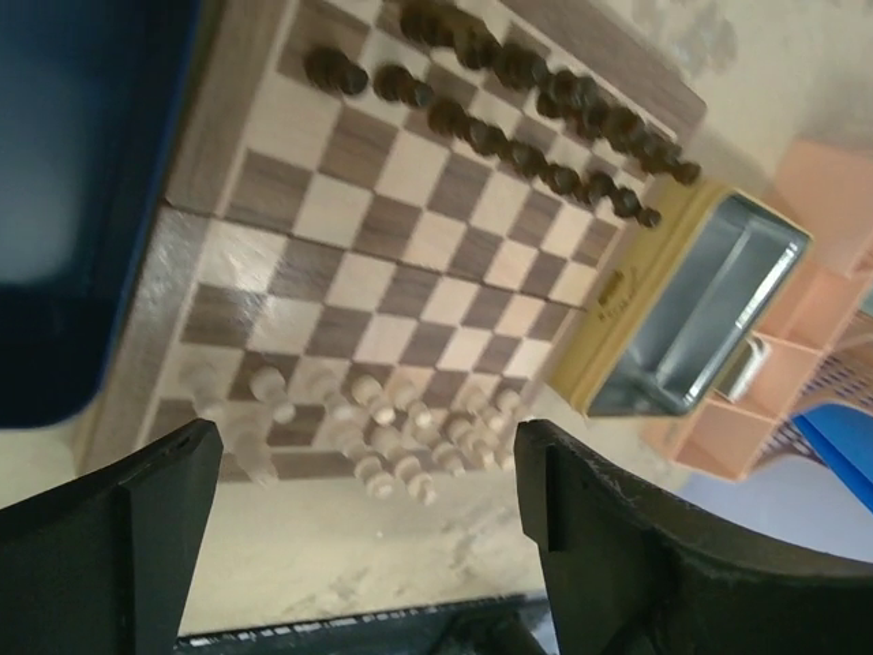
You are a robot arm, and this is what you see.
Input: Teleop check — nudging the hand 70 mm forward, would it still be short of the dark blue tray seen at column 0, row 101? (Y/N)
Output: Y
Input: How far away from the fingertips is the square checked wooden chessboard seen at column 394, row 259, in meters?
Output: Roughly 0.153 m
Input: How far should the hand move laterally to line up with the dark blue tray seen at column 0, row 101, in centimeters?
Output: Left by 12.7 cm
